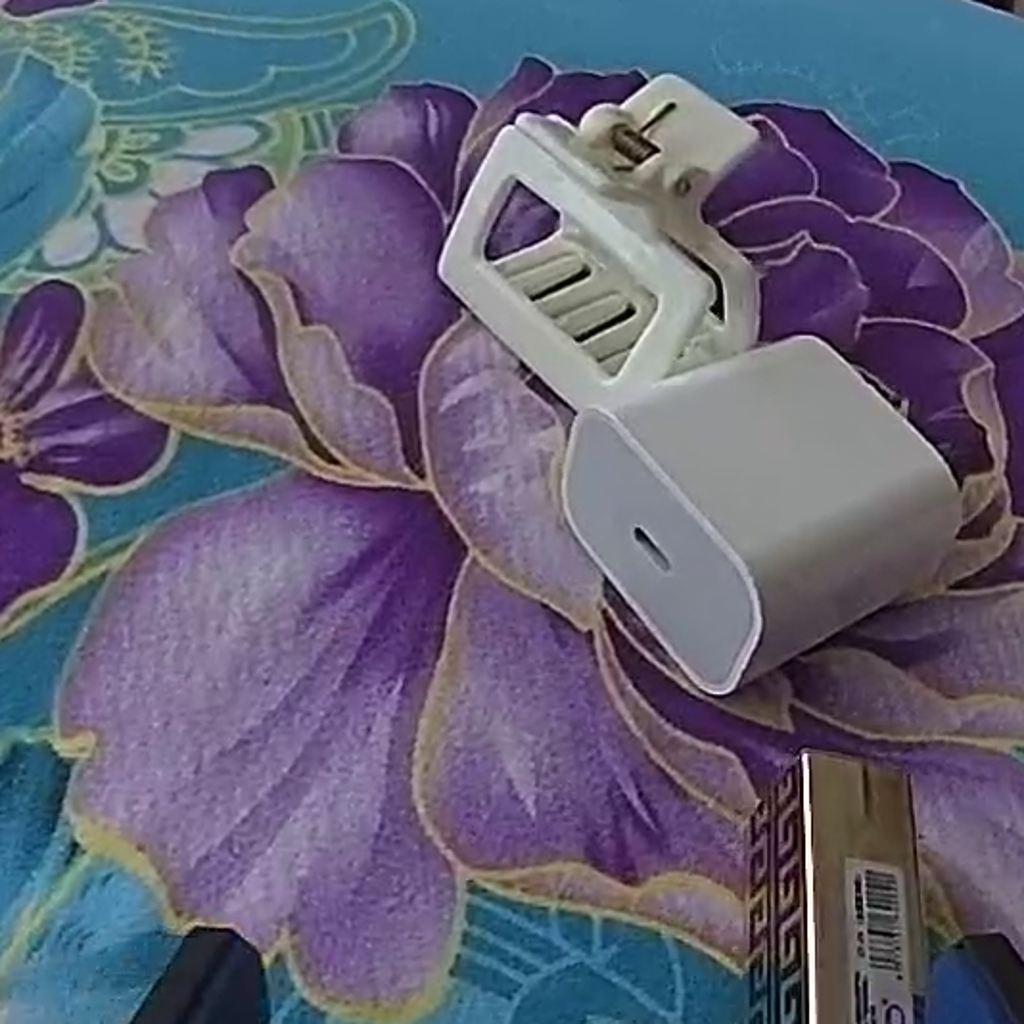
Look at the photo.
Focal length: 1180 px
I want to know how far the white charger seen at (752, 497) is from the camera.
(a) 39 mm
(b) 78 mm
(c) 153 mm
c
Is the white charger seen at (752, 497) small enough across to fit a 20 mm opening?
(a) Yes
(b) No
b
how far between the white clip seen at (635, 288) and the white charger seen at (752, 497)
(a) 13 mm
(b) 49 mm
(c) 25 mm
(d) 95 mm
b
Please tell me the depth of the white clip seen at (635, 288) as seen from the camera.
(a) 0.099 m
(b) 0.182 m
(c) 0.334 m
b
